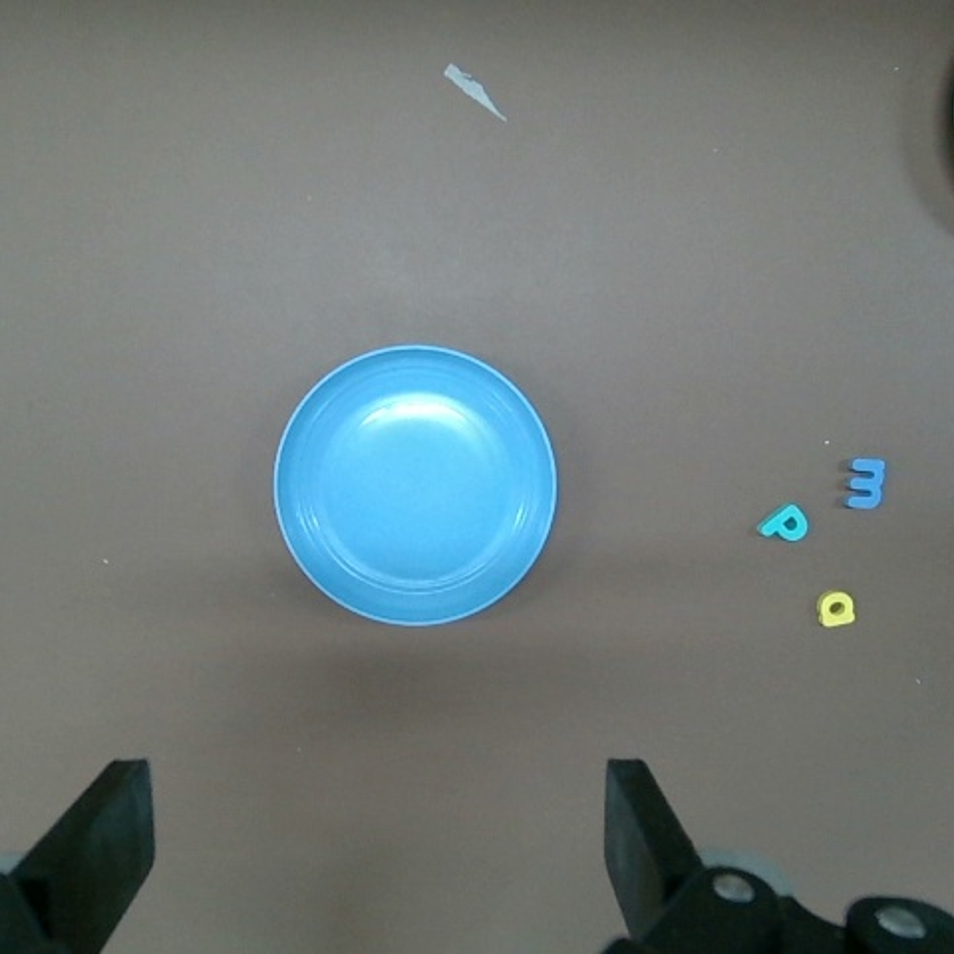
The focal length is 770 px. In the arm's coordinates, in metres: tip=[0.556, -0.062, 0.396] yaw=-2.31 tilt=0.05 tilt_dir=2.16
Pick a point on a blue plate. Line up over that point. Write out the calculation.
Blue plate: pixel (418, 487)
Spot straight below the gripper: (422, 497)
Offset right in the picture ~ -0.002 m
Offset up in the picture ~ 0.007 m
Picture right, in the arm's axes = (cos(yaw), sin(yaw)) = (cos(-2.31), sin(-2.31)) = (-0.674, -0.739)
Picture up, in the arm's axes = (-sin(yaw), cos(yaw)) = (0.739, -0.674)
Move = offset right * picture right + offset up * picture up = -0.002 * (-0.674, -0.739) + 0.007 * (0.739, -0.674) = (0.007, -0.003) m
Target = tip + move = (0.556, -0.062) + (0.007, -0.003) = (0.563, -0.065) m
Length of the move = sqrt(0.007**2 + (-0.003)**2) = 0.008 m
Lined up to begin with (within 0.02 m)? 0.008 < 0.02, so yes
